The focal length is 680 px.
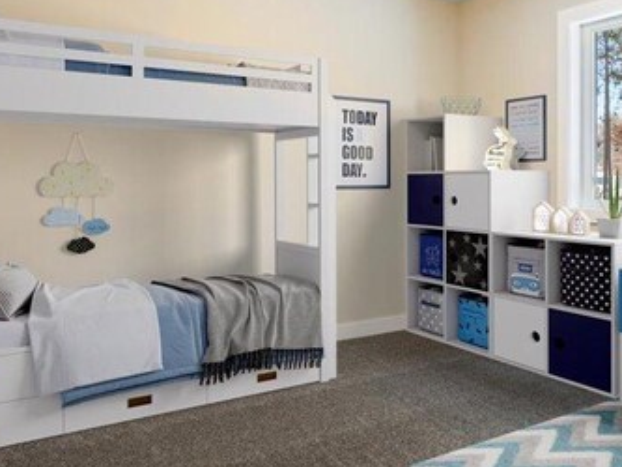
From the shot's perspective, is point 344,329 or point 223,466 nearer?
point 223,466

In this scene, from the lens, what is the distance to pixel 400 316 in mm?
4888

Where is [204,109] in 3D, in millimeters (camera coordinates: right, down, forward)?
(-502, -597, 3240)

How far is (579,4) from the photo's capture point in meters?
3.95

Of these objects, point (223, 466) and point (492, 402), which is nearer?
point (223, 466)

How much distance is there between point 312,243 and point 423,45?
1.85 metres

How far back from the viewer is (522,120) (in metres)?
4.43

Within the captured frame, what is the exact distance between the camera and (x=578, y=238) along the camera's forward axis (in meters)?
3.43

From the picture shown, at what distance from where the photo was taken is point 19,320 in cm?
297

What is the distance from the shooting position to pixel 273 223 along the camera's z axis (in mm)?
4308

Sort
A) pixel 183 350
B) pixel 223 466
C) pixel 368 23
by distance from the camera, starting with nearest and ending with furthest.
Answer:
1. pixel 223 466
2. pixel 183 350
3. pixel 368 23

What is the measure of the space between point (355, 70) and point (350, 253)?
1.26 metres

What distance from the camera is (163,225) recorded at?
3996 mm

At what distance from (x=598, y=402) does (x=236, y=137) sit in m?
2.52

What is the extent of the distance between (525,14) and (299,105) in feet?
6.20

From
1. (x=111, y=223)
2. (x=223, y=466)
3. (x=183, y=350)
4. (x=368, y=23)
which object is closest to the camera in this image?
(x=223, y=466)

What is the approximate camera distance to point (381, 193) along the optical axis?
188 inches

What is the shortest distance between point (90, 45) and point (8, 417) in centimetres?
184

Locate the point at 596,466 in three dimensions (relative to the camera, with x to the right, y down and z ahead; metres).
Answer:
(1.07, 0.86, 2.51)

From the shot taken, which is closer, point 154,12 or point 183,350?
point 183,350

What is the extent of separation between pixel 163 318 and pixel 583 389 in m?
2.11

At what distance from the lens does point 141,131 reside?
388cm

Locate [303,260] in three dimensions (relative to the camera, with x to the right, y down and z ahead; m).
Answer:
(-0.03, 0.15, 3.85)
